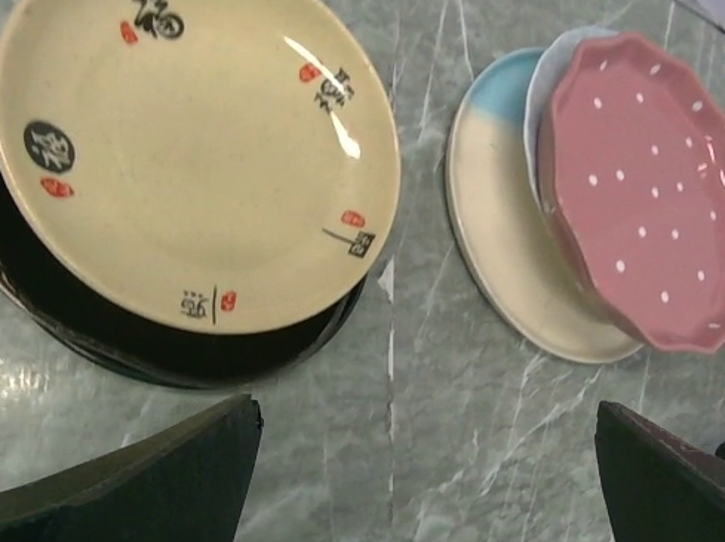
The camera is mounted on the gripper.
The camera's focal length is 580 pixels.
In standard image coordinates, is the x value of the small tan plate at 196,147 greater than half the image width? no
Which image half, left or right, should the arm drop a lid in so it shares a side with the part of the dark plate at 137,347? left
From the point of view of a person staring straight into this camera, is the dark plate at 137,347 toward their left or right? right
